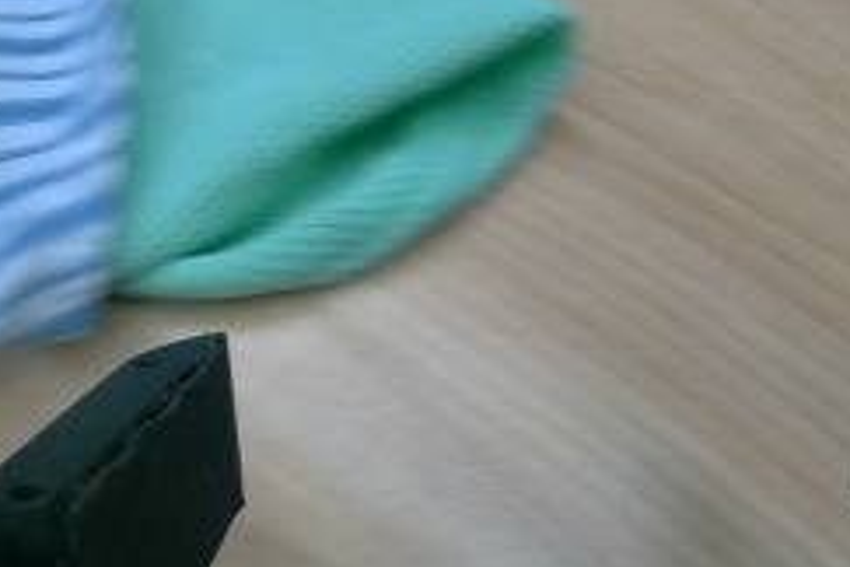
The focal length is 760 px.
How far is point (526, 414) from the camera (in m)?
0.132
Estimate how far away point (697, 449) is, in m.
0.132
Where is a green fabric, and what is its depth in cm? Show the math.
Pixel: (351, 54)
Endpoints: (138, 99), (550, 99)
Size in the image = 550 − 138 = 412 px
True size ≈ 8.1 cm
Distance from the camera = focal length × true size ÷ size in the image = 760 × 8.1 ÷ 412 = 14.9 cm
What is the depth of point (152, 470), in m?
0.072
